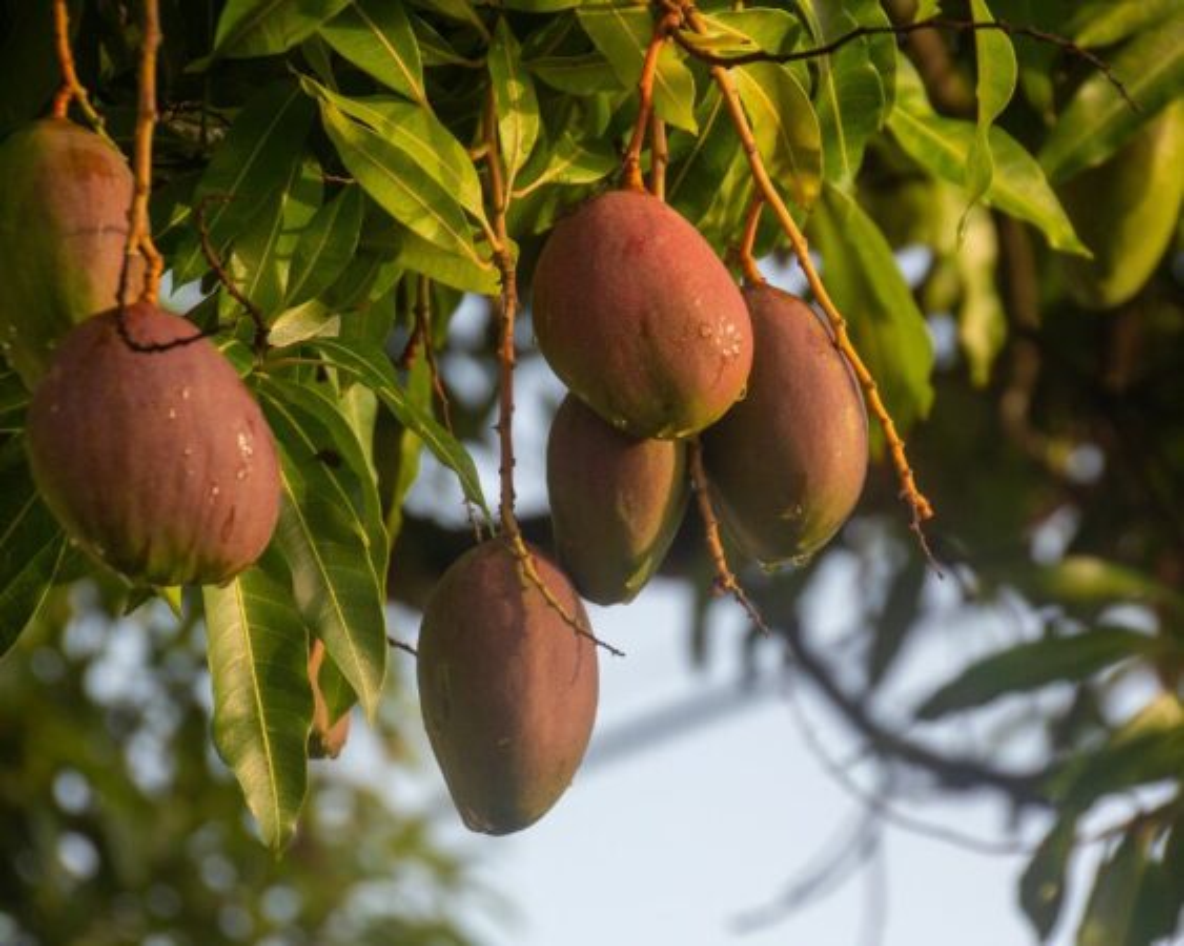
What's the z-distance of the sunlit leaf at pixel 261,696 from the camera? 1.47 m
Tell me how far into the scene the green leaf at pixel 331,553 sits, measured from the camera. 1.45 m
Distance of the red-blushed mango at pixel 505,686 from the lens? 1.39 m
What's the camera depth reading for the branch at pixel 911,30? 1.42 m
Work out which of pixel 615,3 and pixel 1094,19 is closer to the camera. pixel 615,3
